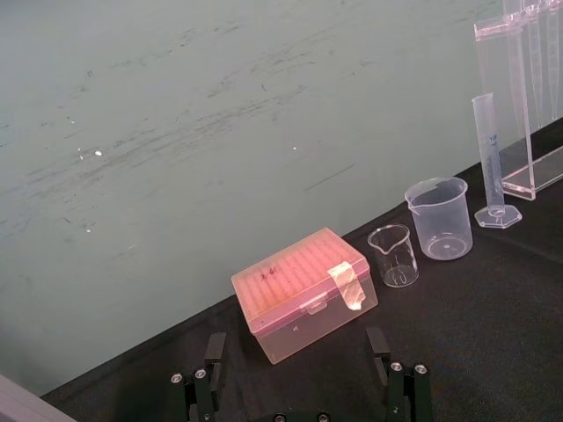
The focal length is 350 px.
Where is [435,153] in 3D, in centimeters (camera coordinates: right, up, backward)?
(33.0, 12.7, -76.2)

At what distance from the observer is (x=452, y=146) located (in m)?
0.771

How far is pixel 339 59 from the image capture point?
63.5 cm

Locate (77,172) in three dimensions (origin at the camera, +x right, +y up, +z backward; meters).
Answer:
(-0.341, 0.064, -0.572)

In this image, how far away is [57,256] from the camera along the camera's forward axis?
604 mm

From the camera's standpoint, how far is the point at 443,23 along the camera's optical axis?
67.2 cm

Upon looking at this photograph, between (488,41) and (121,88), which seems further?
(121,88)

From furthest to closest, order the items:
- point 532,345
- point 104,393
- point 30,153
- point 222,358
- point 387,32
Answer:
point 387,32 > point 30,153 > point 104,393 > point 532,345 > point 222,358

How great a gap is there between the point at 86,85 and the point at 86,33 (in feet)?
0.245

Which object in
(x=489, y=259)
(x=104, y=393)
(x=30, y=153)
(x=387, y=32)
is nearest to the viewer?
(x=489, y=259)

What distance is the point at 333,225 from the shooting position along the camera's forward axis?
0.725 meters

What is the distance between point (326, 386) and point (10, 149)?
0.579 meters

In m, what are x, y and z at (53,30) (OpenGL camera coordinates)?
(-0.340, 0.266, -0.508)

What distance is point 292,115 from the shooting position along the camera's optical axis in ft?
2.106

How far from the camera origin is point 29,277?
0.603 meters

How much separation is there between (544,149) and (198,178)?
0.514 m

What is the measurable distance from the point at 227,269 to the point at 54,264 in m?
0.304

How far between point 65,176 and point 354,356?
0.532m

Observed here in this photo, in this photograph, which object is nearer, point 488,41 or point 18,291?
point 488,41

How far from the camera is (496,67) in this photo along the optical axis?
0.325m

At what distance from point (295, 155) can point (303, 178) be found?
0.165 ft

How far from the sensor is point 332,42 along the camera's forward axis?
62.3 cm

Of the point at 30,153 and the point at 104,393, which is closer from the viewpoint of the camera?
the point at 104,393
